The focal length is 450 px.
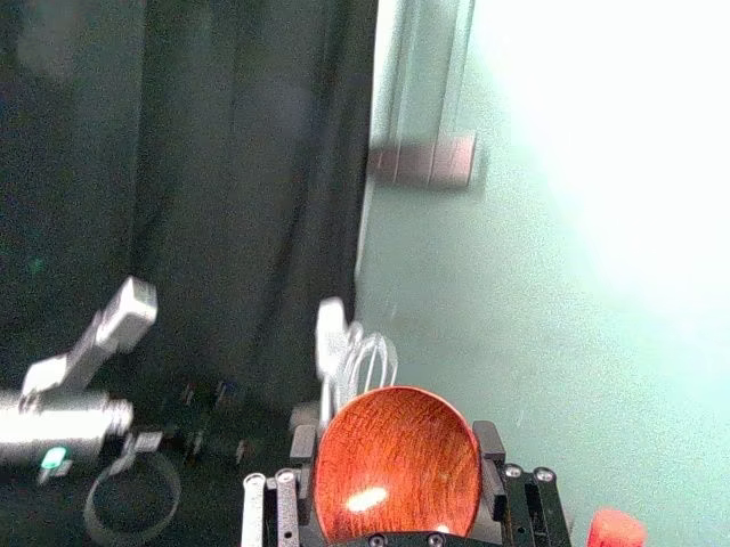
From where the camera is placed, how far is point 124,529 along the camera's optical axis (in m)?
0.45

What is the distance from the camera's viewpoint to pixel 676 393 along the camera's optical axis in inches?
26.99

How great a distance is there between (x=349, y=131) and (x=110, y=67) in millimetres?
471

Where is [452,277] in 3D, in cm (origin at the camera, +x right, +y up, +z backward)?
(18.0, -0.6, -92.2)

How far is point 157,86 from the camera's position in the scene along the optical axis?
775 millimetres

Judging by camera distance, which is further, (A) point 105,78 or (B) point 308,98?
(B) point 308,98

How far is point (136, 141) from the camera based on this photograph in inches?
30.32

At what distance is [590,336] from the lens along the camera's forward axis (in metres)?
0.76

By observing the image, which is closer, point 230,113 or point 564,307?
point 564,307

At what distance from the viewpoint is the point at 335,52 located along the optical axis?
99.0cm

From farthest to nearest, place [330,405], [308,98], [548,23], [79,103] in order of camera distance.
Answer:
1. [308,98]
2. [548,23]
3. [79,103]
4. [330,405]

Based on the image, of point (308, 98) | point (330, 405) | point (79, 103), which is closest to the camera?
point (330, 405)

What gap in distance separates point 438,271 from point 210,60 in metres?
0.60

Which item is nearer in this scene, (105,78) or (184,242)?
(105,78)

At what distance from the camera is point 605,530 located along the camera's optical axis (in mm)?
277

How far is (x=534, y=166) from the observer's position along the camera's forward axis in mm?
825

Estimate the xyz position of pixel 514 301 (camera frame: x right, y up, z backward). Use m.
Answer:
(0.283, -0.050, -0.842)

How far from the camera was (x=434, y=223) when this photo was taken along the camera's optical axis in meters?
0.95

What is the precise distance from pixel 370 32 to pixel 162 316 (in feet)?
2.57

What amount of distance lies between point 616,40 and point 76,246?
967 mm

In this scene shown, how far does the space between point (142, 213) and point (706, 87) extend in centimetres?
93.9

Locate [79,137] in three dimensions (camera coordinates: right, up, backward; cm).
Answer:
(-45.9, 22.2, -71.6)

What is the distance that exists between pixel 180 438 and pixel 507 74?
2.721 ft
